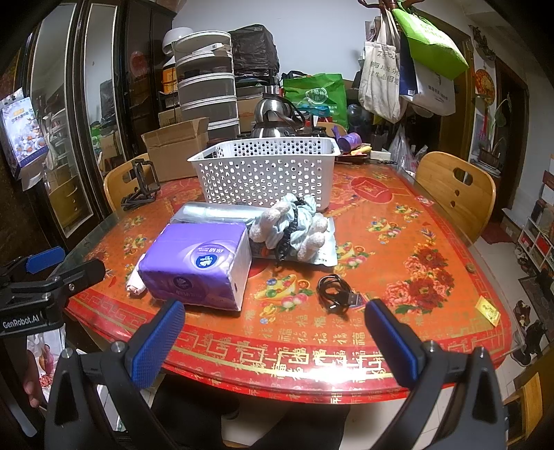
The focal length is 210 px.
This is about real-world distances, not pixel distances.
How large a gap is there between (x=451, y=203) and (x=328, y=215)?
2.009 feet

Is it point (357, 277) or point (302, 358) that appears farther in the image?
point (357, 277)

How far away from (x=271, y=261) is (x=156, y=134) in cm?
62.1

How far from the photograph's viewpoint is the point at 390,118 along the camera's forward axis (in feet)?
2.480

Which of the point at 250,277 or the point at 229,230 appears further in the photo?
the point at 250,277

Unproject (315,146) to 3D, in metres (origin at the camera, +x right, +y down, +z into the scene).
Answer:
(0.109, -0.238, 0.510)

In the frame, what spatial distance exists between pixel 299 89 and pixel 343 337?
4.404ft

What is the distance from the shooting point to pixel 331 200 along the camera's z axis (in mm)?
465

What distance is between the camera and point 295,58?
1.145m

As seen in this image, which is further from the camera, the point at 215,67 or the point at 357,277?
the point at 215,67

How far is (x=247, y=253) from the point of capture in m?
0.278

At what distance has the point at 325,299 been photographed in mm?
252

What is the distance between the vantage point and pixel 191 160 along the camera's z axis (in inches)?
15.53

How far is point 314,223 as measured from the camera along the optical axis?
265 mm

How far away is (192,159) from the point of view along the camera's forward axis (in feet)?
1.298

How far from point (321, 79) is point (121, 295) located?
135.5cm

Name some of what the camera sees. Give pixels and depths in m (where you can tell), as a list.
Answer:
- purple tissue pack (201, 267): 0.206 m
- white perforated basket (267, 173): 0.376 m
- clear plastic bag (215, 213)
- rolled white cloth (137, 286): 0.256 m
- black stand (140, 189)
- coiled black USB cable (338, 294)

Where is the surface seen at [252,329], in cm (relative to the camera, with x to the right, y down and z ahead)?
(-2.5, 10.5, 22.6)
